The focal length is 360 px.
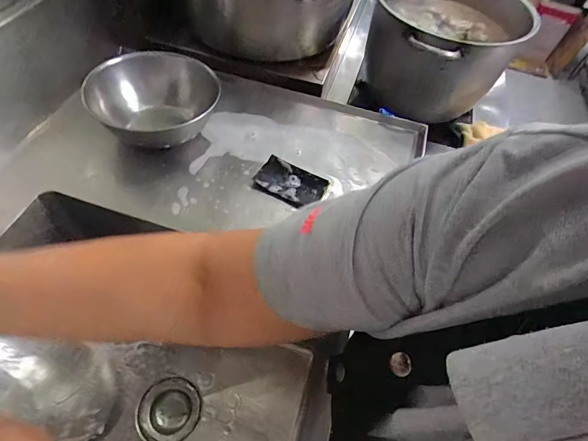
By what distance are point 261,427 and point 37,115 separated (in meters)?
0.74

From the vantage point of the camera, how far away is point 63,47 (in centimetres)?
65.6

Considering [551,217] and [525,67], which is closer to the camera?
[551,217]

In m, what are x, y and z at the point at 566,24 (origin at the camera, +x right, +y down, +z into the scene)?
(1.628, -1.175, 2.224)

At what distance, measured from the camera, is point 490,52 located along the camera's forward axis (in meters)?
0.68

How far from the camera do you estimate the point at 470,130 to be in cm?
85.4

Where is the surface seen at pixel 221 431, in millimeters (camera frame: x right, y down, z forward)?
(-138, 397, 666)

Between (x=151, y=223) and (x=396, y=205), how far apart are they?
43.5 centimetres

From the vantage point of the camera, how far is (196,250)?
28.2 cm

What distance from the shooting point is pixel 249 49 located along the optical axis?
0.79 m

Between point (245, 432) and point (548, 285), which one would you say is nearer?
point (548, 285)

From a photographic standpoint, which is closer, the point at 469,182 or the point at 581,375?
the point at 581,375

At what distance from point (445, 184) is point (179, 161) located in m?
0.53

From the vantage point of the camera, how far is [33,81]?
652mm

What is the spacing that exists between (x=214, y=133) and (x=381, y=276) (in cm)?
55.5

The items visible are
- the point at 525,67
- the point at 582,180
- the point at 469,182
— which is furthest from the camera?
the point at 525,67

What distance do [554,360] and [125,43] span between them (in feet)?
3.06

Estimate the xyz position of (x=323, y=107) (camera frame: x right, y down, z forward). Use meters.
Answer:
(0.058, -0.230, 0.733)

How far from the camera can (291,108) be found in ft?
2.43

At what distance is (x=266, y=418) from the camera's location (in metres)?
0.68

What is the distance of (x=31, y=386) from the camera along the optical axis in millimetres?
458

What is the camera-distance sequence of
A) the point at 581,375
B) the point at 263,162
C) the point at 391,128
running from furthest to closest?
the point at 391,128, the point at 263,162, the point at 581,375

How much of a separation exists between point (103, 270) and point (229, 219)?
0.931 ft
